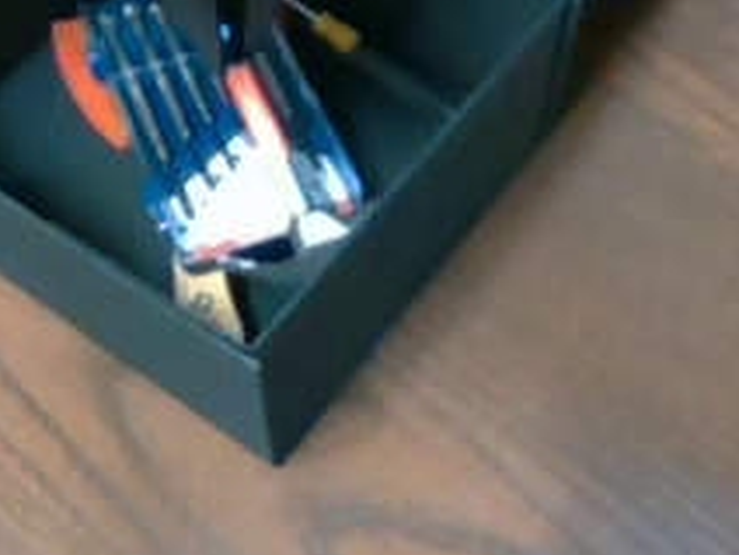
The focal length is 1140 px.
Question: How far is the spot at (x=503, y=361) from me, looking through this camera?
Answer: 41.1 centimetres

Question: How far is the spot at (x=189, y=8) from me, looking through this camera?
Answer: 40.3 centimetres

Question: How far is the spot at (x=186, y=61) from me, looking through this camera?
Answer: 42.9 centimetres

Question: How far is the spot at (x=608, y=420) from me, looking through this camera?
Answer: 40.0 centimetres

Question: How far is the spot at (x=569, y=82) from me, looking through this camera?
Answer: 48.0 centimetres

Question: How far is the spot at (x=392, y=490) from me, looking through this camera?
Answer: 38.4 centimetres

